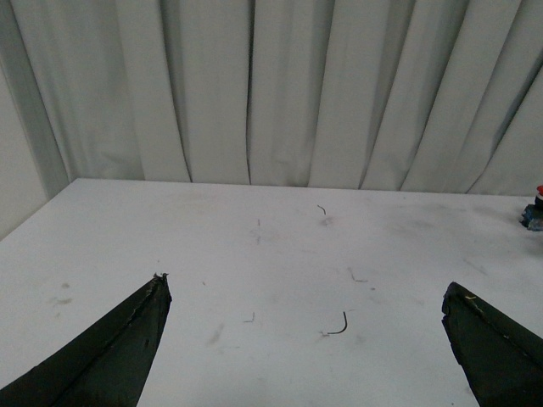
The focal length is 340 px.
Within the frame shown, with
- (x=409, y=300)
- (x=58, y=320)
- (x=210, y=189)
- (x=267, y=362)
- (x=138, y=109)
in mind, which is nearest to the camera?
(x=267, y=362)

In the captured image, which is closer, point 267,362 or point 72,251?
point 267,362

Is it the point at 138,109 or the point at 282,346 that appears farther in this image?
the point at 138,109

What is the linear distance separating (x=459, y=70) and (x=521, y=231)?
1.011 ft

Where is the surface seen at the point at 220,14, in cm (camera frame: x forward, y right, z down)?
(50.4, -7.8, -29.0)

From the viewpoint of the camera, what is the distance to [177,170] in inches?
26.81

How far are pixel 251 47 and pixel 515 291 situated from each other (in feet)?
1.76

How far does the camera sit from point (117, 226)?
22.32 inches

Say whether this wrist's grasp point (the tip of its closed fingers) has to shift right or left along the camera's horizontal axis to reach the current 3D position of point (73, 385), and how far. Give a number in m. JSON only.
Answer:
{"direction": "left", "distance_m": 0.045}

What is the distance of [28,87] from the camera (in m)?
0.56

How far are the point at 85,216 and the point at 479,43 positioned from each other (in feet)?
2.29

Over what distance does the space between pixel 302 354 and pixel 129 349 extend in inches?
12.95

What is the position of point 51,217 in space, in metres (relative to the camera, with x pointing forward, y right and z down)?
(0.585, -0.385, 0.017)

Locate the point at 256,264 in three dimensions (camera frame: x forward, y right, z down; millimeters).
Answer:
(499, -23, 83)

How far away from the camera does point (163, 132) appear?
0.62 m

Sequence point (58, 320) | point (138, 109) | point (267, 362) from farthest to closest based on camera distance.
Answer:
1. point (138, 109)
2. point (58, 320)
3. point (267, 362)

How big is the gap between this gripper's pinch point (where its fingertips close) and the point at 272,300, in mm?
352

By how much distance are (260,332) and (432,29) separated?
0.51 metres

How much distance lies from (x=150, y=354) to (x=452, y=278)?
0.50 m

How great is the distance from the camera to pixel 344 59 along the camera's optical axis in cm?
53.8

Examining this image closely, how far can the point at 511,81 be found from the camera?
550 mm

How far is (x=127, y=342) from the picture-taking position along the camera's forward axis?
0.08 meters

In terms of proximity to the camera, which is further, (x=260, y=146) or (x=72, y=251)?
(x=260, y=146)

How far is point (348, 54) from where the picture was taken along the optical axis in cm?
53.3

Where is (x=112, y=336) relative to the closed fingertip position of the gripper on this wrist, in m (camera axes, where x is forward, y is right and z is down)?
(-0.030, -0.043, 0.006)

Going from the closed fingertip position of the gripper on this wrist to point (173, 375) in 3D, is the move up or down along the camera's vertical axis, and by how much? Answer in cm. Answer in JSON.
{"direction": "down", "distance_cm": 15.1}

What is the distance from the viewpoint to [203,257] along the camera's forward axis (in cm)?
50.8
